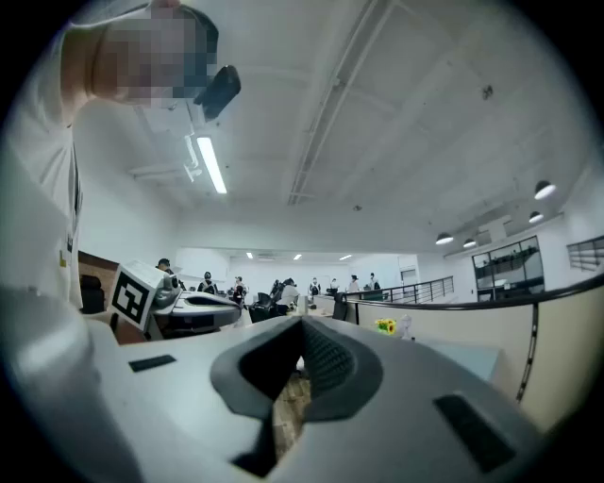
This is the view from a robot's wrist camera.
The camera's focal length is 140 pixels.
[request] Along the viewing direction, how far away is the spot at (386, 239) (meters)?
[reply] 4.09 meters
[request] Does the spot at (329, 138) fall at a range of less than 1.6 meters from the camera? Reply YES or NO.
[reply] NO
[request] Nearer to camera: the spot at (338, 159), or the spot at (287, 144)?
[reply] The spot at (287, 144)
[request] Is the spot at (348, 117) more in the foreground than the spot at (394, 220)? Reply YES or NO.
[reply] YES
